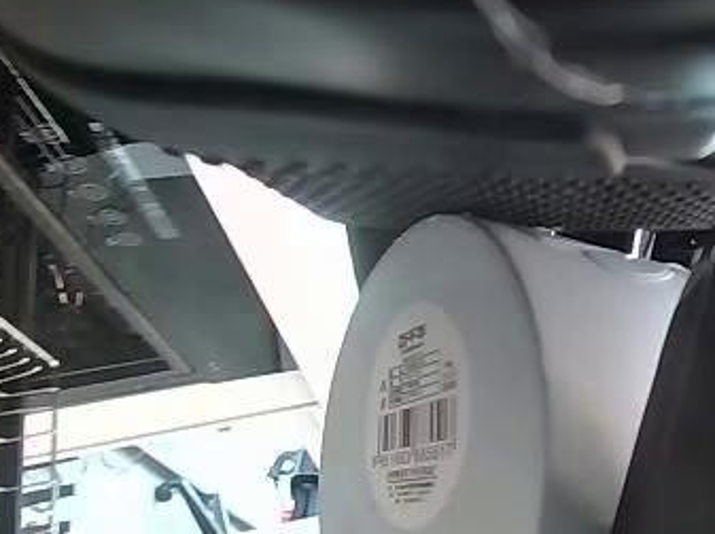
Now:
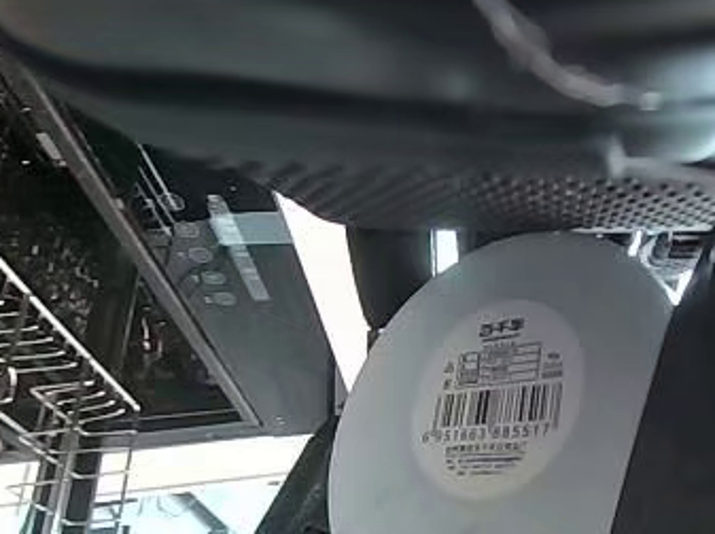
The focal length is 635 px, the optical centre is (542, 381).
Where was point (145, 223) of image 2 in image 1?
[30, 161]
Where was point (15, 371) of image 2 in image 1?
out of view
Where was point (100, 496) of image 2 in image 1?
[29, 459]
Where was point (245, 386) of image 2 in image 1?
[168, 333]
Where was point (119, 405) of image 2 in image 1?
[35, 363]
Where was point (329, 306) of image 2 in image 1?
[246, 240]
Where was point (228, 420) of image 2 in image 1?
[156, 369]
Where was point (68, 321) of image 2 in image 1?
out of view
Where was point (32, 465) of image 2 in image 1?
out of view
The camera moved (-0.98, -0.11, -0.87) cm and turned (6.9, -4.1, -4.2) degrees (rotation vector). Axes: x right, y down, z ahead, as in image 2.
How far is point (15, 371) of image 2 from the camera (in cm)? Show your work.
Same point in image 1: out of view, so can't triangulate
Estimated depth ~ 57.0 cm
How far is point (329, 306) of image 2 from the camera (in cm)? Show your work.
Same point in image 1: (246, 240)
Lens distortion: small
With the camera's turn undone = (246, 240) rotated by (-6.9, 4.1, 4.2) degrees = (313, 303)
Disparity in x = 313 - 329 = -16 px
Pixels from centre = 313 - 542 = -229 px
Depth = (focal length * move right - pixels from centre * move ahead) / disparity = (635 * (-0.98) - (-229) * (-0.87)) / (-16) = (-622.3 - 199.23) / (-16) = -821.53 / (-16) = 51.3 cm
